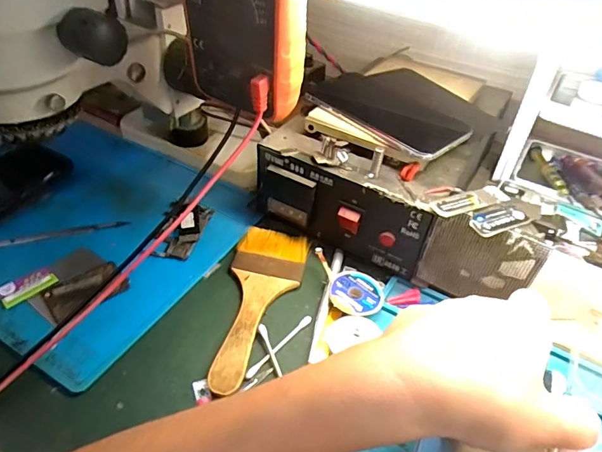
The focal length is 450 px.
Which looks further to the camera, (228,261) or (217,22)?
(228,261)

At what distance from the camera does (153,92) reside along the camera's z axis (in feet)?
1.33

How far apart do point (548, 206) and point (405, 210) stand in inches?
9.34

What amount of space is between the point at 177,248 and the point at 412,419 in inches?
11.02

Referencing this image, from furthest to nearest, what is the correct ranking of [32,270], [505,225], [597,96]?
[597,96], [32,270], [505,225]

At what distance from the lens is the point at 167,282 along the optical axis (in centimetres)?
37.9

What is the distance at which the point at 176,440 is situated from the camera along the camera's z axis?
0.19m

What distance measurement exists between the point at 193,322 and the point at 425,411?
0.22 metres

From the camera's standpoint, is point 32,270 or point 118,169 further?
point 118,169

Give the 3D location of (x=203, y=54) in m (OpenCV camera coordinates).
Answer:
(-0.071, -0.124, 0.328)

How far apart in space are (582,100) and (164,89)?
1.334ft

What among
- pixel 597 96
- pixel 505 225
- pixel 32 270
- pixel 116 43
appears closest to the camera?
pixel 116 43

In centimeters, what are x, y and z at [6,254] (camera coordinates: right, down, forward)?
(-25.3, 2.4, 38.1)

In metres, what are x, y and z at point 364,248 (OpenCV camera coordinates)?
(0.055, 0.020, 0.394)

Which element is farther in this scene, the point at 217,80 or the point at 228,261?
the point at 228,261

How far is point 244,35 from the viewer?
29.4 centimetres

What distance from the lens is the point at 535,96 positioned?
0.46 metres

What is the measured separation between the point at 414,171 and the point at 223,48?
173mm

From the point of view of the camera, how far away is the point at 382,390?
0.589ft

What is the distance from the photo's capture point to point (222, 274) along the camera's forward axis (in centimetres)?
39.2

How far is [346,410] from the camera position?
0.588ft

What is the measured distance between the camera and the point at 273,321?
0.36 meters

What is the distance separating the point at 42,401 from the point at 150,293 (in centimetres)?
10.6
